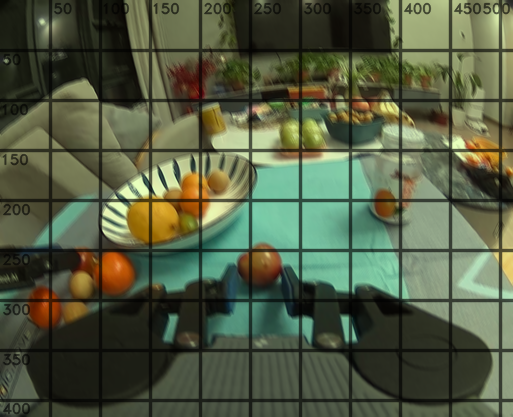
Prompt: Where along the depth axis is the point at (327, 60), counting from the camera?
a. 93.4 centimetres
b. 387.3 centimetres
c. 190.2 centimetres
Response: c

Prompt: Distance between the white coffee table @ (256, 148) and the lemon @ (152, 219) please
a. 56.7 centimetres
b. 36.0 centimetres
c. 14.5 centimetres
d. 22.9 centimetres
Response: a

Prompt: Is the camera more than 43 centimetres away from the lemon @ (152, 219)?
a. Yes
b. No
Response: b

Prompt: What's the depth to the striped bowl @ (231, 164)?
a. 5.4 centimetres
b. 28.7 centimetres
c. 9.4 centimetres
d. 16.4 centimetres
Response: b

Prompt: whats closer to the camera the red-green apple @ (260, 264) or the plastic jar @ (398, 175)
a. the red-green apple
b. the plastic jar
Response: a

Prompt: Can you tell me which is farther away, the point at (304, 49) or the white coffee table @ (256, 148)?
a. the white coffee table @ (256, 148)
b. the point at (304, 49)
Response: b

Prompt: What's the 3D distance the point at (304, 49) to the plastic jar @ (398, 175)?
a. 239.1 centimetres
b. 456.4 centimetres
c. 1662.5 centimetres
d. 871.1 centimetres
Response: a

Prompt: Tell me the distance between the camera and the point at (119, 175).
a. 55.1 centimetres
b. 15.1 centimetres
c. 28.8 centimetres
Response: a

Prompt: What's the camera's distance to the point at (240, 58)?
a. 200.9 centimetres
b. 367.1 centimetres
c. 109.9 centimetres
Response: a

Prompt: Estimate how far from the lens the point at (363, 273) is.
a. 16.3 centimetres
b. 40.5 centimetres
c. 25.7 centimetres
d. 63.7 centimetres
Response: a

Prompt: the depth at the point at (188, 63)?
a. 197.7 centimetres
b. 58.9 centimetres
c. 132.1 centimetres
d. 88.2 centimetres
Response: a

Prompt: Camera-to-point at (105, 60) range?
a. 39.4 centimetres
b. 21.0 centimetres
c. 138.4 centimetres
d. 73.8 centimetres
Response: c

